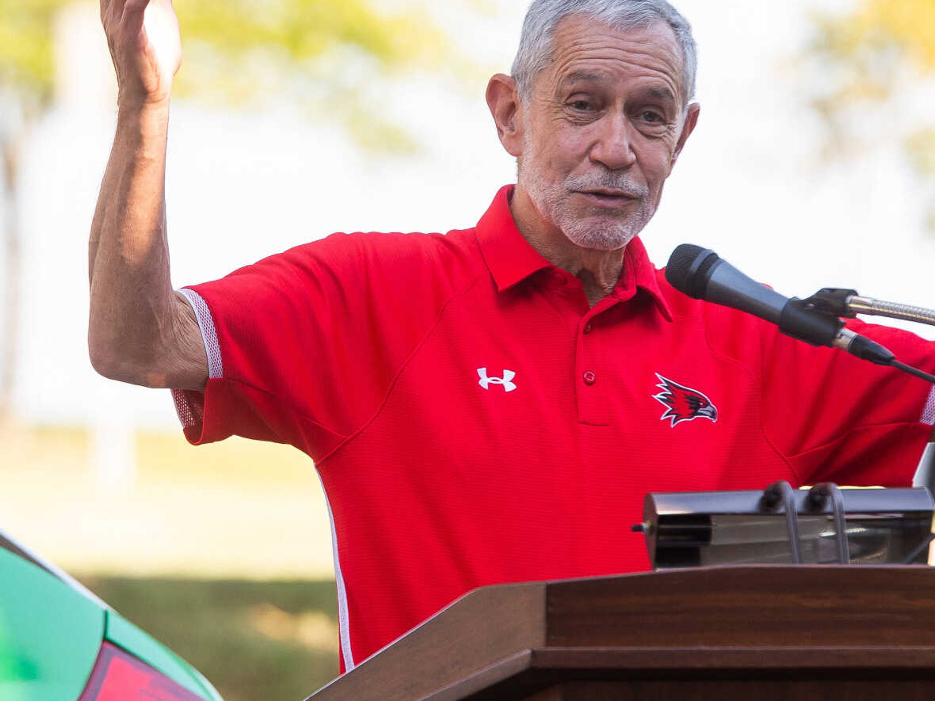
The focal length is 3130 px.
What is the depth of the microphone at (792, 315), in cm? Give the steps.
Edge pixels: (671, 253), (893, 364)
Actual span parallel to the image plane ~ 39.9 cm
Apparent span = sqrt((893 - 671)**2 + (364 - 253)**2) = 248 px
Distance from the camera = focal length * actual span / apparent span = 3130 * 39.9 / 248 = 503.6 cm
